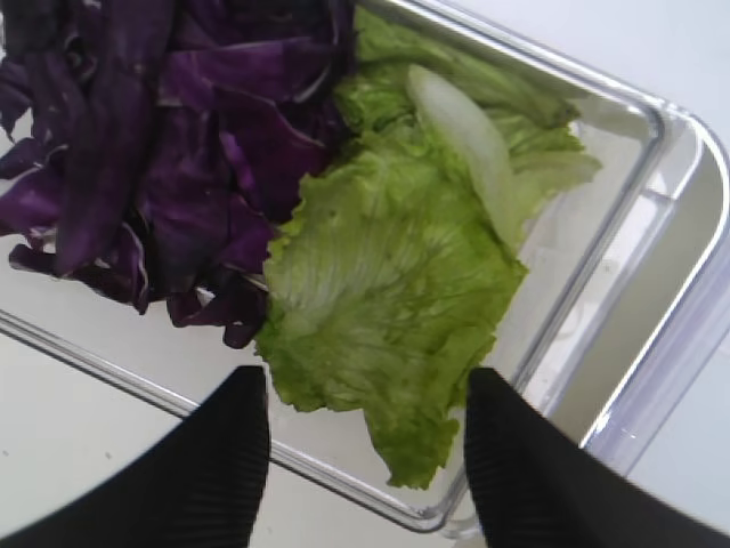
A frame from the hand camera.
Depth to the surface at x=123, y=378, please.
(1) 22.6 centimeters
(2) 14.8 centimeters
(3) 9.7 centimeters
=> (1) 22.6 centimeters
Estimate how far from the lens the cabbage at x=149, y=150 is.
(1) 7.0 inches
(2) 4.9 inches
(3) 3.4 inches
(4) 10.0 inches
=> (1) 7.0 inches
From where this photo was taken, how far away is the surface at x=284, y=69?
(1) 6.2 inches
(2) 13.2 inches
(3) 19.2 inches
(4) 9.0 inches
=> (1) 6.2 inches
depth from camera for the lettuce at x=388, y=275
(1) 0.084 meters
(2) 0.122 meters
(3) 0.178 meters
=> (3) 0.178 meters
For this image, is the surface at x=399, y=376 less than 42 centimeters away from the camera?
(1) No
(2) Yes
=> (2) Yes
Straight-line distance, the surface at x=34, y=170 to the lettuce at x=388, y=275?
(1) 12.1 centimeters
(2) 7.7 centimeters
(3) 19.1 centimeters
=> (1) 12.1 centimeters
